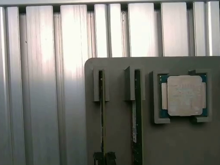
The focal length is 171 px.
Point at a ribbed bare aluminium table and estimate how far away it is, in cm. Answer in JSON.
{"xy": [41, 106], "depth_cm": 19.8}
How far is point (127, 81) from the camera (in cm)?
17.8
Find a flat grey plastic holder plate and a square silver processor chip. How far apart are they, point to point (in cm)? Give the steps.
Flat grey plastic holder plate: at (119, 127), depth ≈ 19.2 cm
Square silver processor chip: at (184, 95), depth ≈ 18.0 cm
Difference across the image ≈ 7.7 cm
Depth difference = 19.2 - 18.0 = 1.2 cm
Straight-line distance = √(difference across the image² + depth difference²) = √(7.7² + 1.2²) = 7.8 cm
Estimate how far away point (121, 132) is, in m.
0.192
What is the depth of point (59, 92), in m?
0.199
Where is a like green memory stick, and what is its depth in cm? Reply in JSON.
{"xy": [136, 118], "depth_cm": 17.5}
